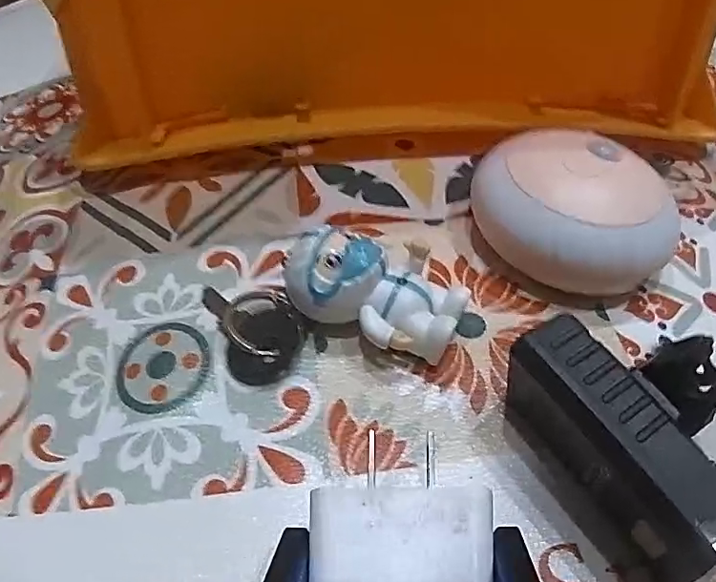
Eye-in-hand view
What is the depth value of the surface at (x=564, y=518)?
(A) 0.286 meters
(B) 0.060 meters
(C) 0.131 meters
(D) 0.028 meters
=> C
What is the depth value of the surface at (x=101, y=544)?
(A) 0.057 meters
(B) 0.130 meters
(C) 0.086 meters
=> B
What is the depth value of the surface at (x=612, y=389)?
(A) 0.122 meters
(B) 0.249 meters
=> A
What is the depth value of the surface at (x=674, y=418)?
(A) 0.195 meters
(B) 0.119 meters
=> B
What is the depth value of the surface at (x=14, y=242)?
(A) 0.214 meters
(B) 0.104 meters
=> A
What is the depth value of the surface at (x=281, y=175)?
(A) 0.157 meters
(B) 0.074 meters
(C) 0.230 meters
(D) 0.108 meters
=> C
